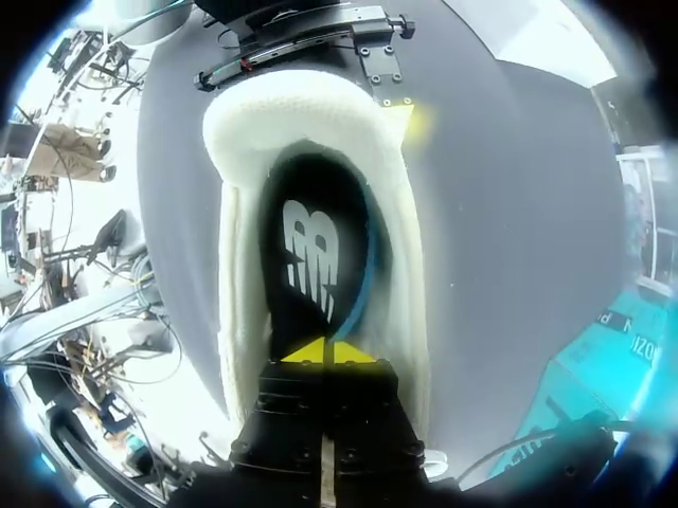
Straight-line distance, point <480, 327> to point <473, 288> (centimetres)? Around 3.9 centimetres
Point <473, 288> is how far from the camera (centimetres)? Around 14.8 centimetres
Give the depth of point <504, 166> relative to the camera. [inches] Around 5.1 inches
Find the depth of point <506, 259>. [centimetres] Around 14.2 centimetres
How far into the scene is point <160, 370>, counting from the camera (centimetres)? Around 76.2 centimetres
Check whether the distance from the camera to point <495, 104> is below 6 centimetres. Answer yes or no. No
